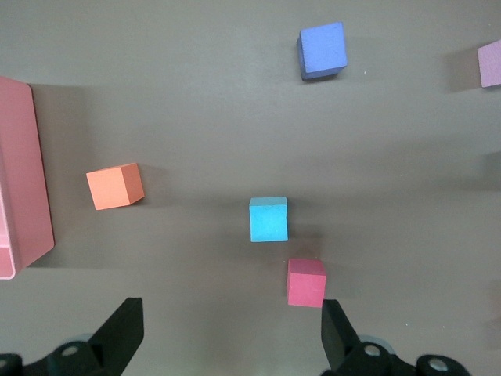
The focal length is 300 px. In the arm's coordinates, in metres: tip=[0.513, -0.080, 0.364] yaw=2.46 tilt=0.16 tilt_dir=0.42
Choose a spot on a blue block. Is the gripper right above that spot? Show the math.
Blue block: pixel (267, 211)
Spot straight below the gripper: (262, 177)
Offset right in the picture: about 0.008 m
Offset up in the picture: about -0.042 m
Picture right, in the arm's axes = (cos(yaw), sin(yaw)) = (cos(2.46), sin(2.46)) = (-0.777, 0.630)
Picture up, in the arm's axes = (-sin(yaw), cos(yaw)) = (-0.630, -0.777)
Move = offset right * picture right + offset up * picture up = 0.008 * (-0.777, 0.630) + (-0.042) * (-0.630, -0.777) = (0.020, 0.038) m
New position = tip + move = (0.513, -0.080) + (0.020, 0.038) = (0.533, -0.042) m
Length of the move = sqrt(0.020^2 + 0.038^2) = 0.043 m
Lined up (within 0.02 m)? 0.043 >= 0.02, so no
